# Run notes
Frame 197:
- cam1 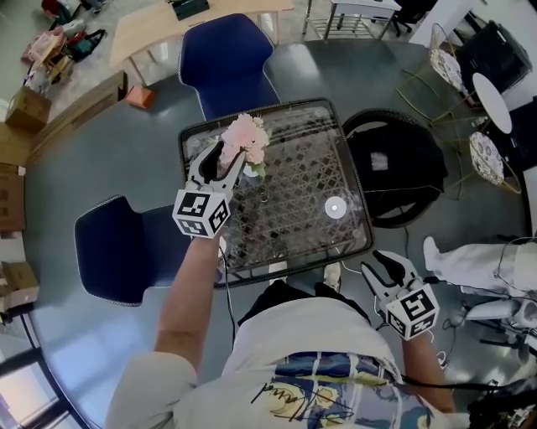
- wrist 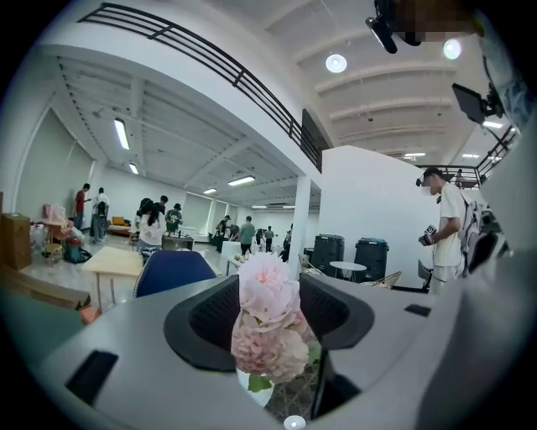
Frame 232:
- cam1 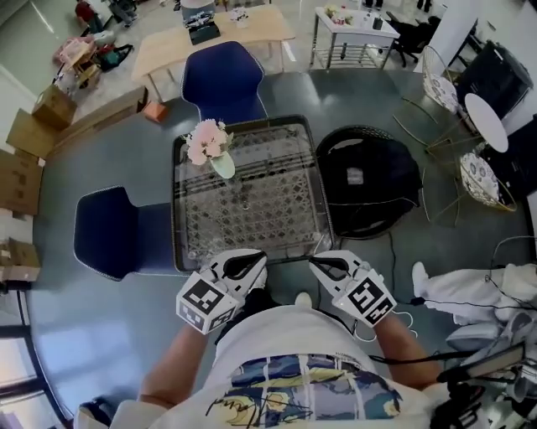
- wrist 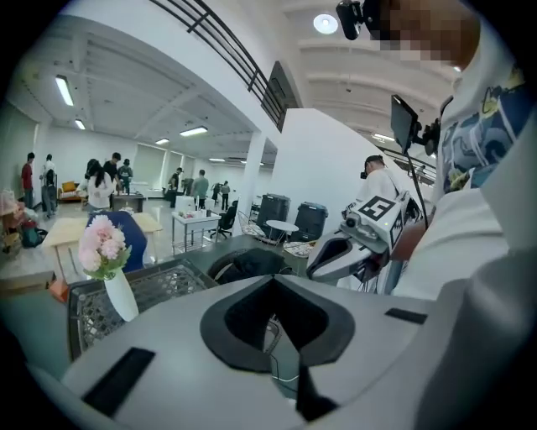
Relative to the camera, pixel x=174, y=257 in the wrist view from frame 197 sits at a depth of 0.50 m.
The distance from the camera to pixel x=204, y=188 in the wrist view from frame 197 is 4.80 m.
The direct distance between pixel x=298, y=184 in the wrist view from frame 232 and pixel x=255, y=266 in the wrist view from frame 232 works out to 2.56 m.
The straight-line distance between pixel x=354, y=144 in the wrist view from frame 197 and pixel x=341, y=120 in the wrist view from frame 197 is 1.53 m.
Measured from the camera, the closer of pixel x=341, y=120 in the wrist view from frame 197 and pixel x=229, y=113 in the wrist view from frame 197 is pixel x=229, y=113 in the wrist view from frame 197.
